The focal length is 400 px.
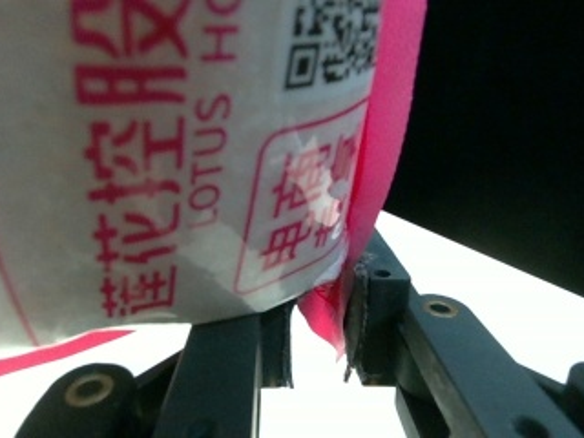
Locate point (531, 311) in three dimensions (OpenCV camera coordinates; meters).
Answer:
(0.139, 0.053, 0.233)

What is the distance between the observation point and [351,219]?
0.255 ft

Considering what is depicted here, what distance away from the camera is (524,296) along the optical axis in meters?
0.242

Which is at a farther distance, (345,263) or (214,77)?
(345,263)

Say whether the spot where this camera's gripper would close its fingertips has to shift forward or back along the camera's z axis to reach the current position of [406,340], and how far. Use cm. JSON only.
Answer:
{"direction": "back", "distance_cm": 3.9}

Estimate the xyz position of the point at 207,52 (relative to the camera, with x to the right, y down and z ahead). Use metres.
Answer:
(-0.010, -0.019, 0.045)

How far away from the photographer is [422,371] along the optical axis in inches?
2.65

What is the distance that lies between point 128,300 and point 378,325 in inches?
1.84

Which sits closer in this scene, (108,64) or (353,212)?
(108,64)

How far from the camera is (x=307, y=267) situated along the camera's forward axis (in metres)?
0.073

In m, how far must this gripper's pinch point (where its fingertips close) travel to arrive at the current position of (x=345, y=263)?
0.031

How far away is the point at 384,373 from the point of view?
0.083m

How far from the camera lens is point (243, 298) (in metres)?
0.068

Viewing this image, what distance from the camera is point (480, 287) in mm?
244

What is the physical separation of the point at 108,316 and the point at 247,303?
0.89 inches

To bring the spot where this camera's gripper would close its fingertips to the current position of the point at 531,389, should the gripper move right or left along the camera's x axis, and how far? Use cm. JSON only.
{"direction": "right", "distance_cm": 2.8}

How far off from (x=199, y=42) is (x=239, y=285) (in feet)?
0.126

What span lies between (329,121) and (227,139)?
16 mm

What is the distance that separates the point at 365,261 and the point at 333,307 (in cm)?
1.4

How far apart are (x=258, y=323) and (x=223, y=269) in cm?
1.3

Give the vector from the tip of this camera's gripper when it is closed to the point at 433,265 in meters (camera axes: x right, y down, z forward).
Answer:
(0.086, 0.023, 0.146)

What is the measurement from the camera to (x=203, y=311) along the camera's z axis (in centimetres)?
6.7

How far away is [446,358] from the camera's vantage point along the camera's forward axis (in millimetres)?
62

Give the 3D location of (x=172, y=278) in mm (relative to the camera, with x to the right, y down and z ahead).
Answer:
(-19, 9, 61)

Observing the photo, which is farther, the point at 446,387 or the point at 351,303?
the point at 351,303
